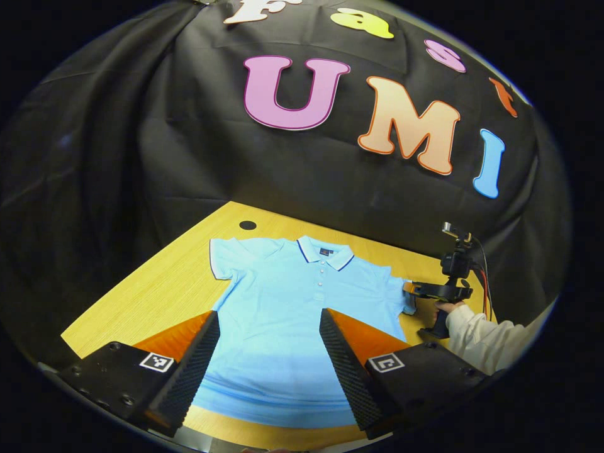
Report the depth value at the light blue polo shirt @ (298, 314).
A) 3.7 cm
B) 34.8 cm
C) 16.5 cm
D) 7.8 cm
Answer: B
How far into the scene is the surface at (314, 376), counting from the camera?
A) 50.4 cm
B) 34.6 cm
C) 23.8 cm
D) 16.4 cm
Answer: C
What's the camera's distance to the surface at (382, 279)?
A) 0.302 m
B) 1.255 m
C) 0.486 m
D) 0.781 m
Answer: C
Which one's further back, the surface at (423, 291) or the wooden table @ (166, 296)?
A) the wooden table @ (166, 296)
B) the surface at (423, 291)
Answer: B
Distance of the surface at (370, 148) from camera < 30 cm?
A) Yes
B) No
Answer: B
